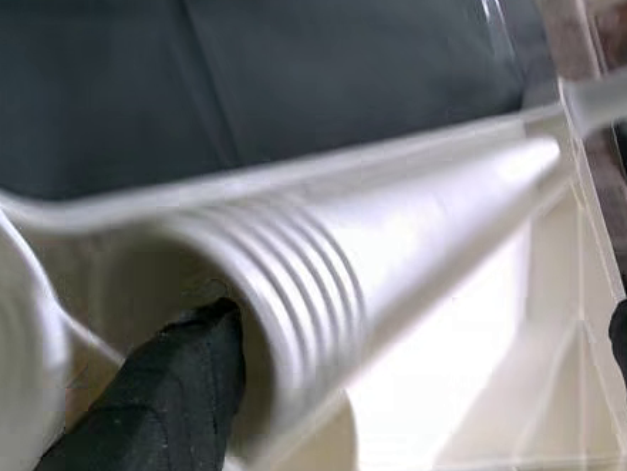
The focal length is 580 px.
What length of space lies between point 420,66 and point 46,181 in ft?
0.69

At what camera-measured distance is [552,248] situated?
36.3 cm

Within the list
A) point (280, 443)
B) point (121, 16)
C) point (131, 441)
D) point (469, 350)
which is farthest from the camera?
point (469, 350)

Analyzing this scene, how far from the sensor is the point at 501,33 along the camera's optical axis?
0.41 meters

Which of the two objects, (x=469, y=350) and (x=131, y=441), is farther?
(x=469, y=350)

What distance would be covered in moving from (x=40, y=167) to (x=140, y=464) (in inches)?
2.89

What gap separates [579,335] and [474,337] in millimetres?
100

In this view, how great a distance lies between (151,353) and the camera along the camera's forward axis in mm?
78

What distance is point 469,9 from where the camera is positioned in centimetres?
37.2

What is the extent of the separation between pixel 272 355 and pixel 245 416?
0.01m

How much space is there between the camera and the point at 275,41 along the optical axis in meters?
0.19

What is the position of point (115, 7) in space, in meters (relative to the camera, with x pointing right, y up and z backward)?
(-0.047, 0.054, -0.146)

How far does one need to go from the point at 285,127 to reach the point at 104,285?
93 millimetres

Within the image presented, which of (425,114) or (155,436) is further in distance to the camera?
(425,114)

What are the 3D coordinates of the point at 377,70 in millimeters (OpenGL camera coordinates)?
(27, 69, -246)

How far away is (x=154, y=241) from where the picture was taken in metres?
0.10

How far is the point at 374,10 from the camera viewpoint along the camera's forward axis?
0.26 metres

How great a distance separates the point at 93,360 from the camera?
8.8 centimetres

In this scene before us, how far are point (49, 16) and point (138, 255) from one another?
0.202ft

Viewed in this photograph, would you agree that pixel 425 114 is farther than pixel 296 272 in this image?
Yes

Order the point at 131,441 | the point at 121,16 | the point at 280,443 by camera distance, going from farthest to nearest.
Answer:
the point at 121,16, the point at 280,443, the point at 131,441

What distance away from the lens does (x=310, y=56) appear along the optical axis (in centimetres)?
20.8

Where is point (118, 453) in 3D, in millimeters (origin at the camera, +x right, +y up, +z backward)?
(-20, -23, -61)
